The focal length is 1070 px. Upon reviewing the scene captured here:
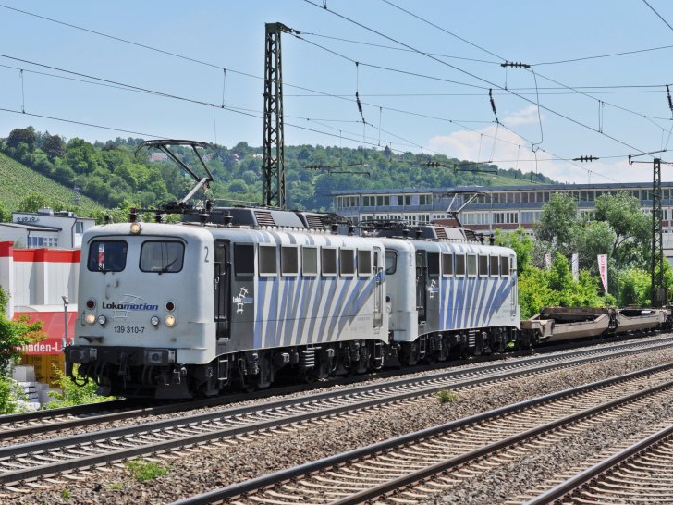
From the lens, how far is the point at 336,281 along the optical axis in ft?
78.6

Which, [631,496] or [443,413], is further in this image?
[443,413]

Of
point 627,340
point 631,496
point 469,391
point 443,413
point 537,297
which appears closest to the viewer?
point 631,496

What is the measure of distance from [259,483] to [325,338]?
37.7ft

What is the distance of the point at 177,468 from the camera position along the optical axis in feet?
44.3

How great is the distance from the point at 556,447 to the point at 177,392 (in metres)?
7.45

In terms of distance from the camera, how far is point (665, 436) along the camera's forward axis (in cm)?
1716

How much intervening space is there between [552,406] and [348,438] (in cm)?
657

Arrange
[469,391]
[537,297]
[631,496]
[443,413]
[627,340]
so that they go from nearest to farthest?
[631,496]
[443,413]
[469,391]
[627,340]
[537,297]

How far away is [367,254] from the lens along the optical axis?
25.4 metres

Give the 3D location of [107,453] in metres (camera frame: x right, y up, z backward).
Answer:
(-2.99, -2.63, -14.03)

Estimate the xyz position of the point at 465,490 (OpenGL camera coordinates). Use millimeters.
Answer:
(1556, -2874, -12832)

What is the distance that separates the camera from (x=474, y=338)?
32453 millimetres

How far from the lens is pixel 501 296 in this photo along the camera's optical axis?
112 feet

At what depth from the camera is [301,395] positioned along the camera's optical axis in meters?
21.5

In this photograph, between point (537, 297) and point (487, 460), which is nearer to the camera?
point (487, 460)

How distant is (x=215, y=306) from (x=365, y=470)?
6539mm

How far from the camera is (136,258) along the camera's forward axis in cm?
1965

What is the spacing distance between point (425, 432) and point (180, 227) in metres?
6.07

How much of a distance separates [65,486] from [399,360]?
17341mm

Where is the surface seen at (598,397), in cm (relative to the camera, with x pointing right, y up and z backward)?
(567, -313, -2293)

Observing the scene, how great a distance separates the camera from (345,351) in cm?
2515
